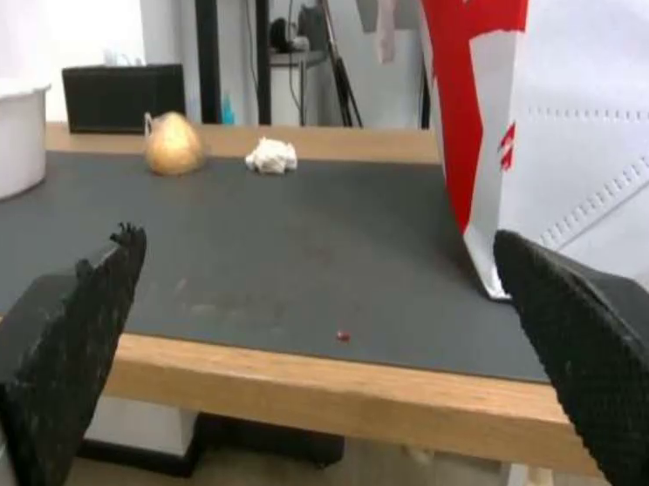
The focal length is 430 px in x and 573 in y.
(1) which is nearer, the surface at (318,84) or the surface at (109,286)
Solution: surface at (109,286)
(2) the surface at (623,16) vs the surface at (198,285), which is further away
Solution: surface at (198,285)
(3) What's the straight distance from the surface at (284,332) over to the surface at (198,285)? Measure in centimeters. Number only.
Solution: 8.7
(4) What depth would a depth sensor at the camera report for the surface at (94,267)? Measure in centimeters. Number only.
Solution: 10.2
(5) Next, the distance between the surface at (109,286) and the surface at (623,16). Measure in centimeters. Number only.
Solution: 28.1
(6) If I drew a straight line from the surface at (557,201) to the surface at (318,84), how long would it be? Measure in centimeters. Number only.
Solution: 255.8
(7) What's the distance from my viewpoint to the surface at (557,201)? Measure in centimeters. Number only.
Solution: 27.9
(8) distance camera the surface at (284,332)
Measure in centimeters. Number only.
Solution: 27.2
